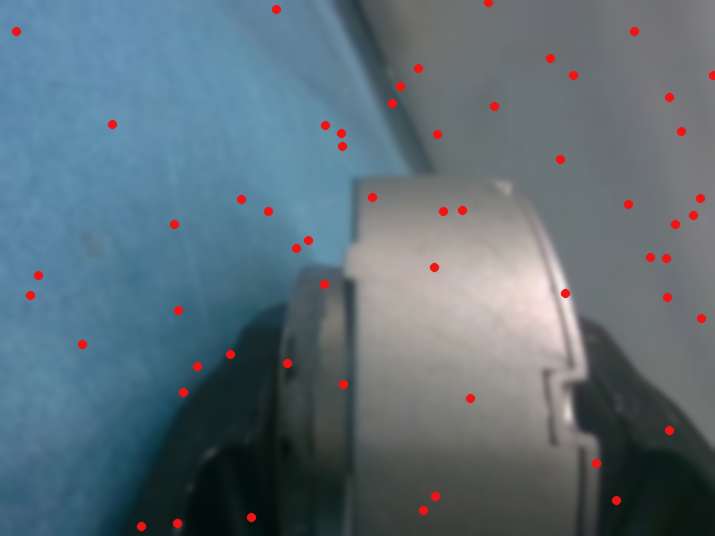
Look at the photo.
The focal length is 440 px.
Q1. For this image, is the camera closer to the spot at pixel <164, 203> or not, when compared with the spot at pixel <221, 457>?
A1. no

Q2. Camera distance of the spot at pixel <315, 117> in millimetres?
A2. 249

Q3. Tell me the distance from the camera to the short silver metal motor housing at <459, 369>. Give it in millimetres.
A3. 59

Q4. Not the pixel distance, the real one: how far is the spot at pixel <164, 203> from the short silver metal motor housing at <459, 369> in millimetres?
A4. 83

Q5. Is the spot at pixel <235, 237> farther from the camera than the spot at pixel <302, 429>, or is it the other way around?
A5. spot at pixel <235, 237>

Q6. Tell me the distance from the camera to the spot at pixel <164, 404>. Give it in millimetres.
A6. 80

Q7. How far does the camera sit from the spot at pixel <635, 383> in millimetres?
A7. 69

